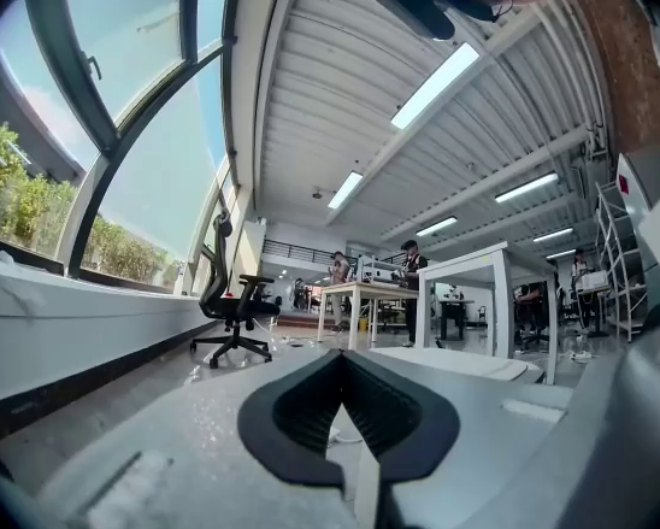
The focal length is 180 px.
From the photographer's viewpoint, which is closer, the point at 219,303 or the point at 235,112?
the point at 219,303

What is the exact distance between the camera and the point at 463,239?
4.402 meters

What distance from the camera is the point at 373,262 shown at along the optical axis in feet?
15.932

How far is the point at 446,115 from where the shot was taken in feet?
5.459

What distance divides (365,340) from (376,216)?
305.6cm

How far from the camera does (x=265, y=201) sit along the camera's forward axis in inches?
171.46

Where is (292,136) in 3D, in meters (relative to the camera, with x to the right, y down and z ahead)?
(-0.598, -1.954, 2.427)

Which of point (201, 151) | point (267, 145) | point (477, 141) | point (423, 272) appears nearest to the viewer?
point (423, 272)

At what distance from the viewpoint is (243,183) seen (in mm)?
3177

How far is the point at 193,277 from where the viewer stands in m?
1.929

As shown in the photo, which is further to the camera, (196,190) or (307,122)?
(307,122)

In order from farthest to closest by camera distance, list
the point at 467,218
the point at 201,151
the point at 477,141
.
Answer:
1. the point at 467,218
2. the point at 477,141
3. the point at 201,151

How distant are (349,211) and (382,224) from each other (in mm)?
1106

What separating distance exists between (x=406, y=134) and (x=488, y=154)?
1.495 m

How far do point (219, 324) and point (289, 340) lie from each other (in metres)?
1.107

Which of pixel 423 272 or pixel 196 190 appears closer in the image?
pixel 423 272

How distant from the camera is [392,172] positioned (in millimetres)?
2943

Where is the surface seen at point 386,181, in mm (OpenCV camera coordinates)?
(1056, -1583, 3182)

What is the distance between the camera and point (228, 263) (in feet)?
9.512

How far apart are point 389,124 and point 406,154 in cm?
63.2

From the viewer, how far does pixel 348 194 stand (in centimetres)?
343.5

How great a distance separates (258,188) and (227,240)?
128.5cm

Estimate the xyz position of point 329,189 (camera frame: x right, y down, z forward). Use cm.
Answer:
(-2.0, -157.6, 366.9)
